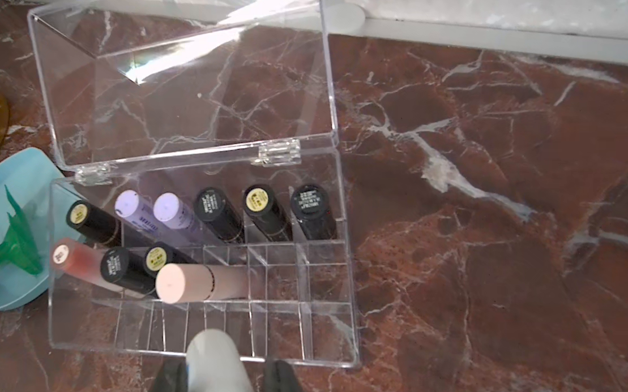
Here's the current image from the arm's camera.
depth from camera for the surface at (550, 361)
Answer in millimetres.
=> about 249 millimetres
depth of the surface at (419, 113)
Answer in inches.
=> about 12.1 inches
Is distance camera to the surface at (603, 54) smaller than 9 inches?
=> no
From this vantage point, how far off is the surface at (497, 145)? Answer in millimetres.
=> about 294 millimetres
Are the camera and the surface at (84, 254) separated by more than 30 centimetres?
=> no
